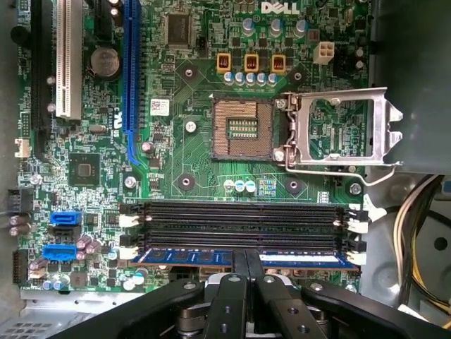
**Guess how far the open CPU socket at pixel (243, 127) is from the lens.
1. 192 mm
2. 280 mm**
1

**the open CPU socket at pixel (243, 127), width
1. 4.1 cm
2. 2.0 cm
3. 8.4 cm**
1

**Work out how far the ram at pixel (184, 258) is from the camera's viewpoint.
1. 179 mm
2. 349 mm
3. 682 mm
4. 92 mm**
1

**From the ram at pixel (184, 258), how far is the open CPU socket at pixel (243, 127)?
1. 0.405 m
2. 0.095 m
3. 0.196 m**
2

